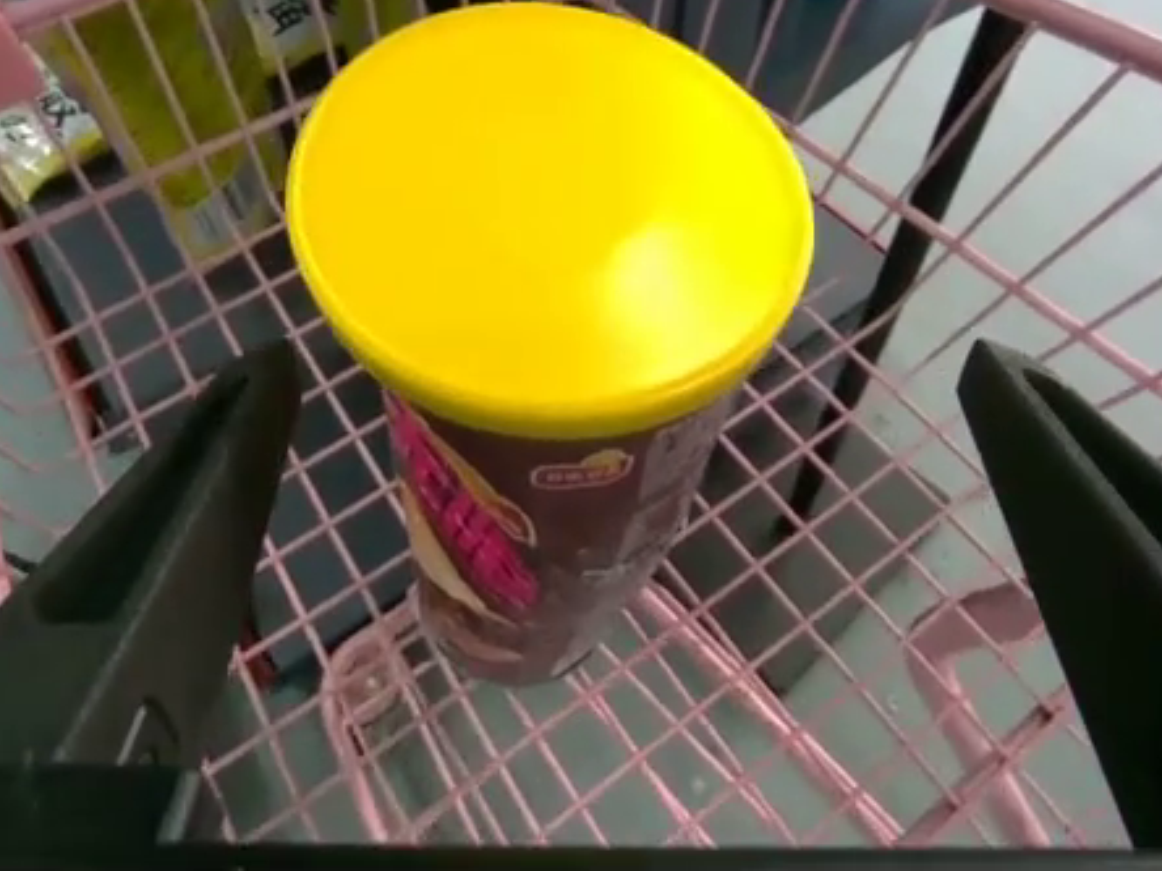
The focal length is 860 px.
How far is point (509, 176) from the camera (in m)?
0.122
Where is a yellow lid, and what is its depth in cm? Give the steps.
Position in the image: (548, 192)
Edges: (314, 107), (773, 336)
Size in the image = sqrt((773 - 314)^2 + (336 - 107)^2) = 513 px
True size: about 7.5 cm
Distance from the camera = focal length * true size / size in the image = 860 * 7.5 / 513 = 12.6 cm
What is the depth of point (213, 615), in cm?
9.5
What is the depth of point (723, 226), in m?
0.123
